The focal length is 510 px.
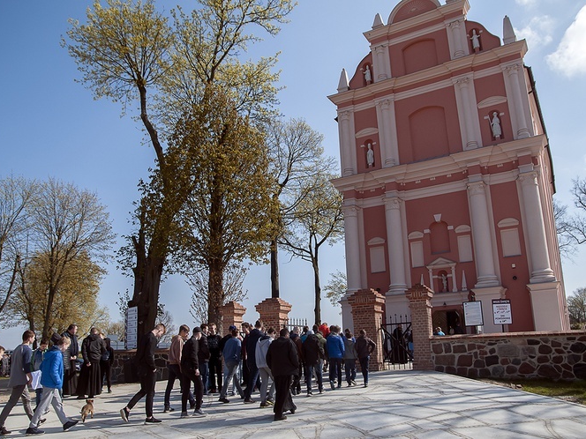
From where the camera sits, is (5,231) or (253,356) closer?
(253,356)

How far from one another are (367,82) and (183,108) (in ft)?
45.6

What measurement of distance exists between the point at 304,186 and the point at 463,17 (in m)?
13.3

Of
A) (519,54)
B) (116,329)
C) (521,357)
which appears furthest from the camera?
(116,329)

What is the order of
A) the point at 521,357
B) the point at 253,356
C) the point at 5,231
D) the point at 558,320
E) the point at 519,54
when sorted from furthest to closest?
1. the point at 5,231
2. the point at 519,54
3. the point at 558,320
4. the point at 521,357
5. the point at 253,356

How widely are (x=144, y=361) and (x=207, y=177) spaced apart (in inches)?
380

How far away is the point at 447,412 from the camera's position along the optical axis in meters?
8.79

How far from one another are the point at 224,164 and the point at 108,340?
22.9 feet

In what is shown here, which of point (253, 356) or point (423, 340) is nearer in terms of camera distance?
point (253, 356)

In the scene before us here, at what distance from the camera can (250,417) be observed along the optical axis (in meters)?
9.26

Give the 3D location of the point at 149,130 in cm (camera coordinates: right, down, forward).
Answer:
(-614, -380, 2212)

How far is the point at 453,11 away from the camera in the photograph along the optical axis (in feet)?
93.3

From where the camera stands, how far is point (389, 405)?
379 inches

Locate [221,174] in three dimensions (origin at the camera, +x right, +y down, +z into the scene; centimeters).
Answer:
(-246, -155, 1784)

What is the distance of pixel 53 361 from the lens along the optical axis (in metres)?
8.76

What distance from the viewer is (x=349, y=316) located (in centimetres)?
2674

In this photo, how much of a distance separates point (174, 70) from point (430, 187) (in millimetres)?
14233

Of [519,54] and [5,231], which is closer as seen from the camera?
[519,54]

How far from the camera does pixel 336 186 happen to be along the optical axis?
2943 centimetres

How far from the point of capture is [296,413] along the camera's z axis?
30.5 ft

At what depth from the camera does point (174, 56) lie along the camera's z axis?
894 inches

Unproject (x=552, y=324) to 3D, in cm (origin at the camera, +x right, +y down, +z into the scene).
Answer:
(1146, 467, 2232)

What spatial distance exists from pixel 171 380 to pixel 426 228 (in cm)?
1953
